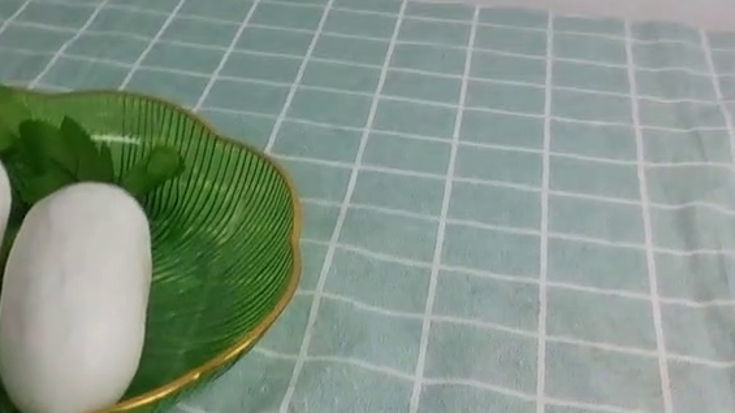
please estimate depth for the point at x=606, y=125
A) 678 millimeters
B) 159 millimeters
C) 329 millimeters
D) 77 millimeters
A

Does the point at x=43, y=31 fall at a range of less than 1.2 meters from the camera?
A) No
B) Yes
B

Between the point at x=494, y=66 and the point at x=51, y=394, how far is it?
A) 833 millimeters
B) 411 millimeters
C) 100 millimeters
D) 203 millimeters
B

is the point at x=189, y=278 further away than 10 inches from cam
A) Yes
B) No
A

